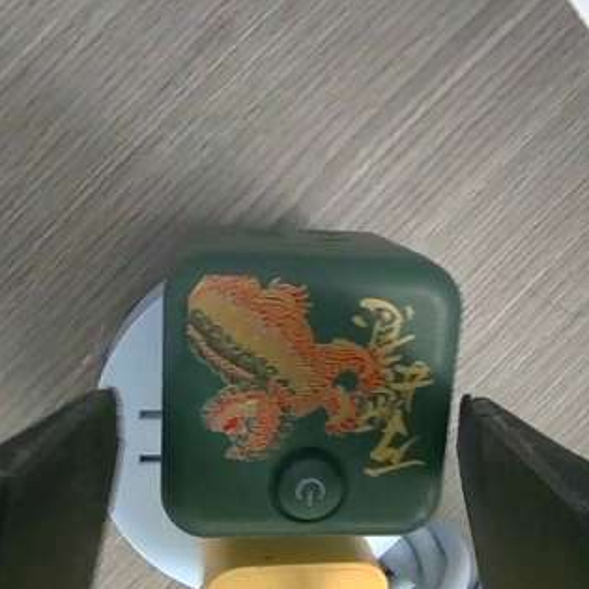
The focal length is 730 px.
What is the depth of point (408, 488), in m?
0.14
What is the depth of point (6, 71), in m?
0.20
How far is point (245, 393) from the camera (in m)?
0.13
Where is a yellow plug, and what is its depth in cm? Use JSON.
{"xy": [255, 578], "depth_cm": 16.0}
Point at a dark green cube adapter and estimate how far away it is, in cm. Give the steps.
Position in the image: (309, 341)
Edges: (162, 381), (452, 385)
Span in pixels = √((452 - 162)² + (385 - 381)²) = 290 px
True span ≈ 5.5 cm
Distance = focal length · true span / span in pixels = 730 · 5.5 / 290 = 13.8 cm
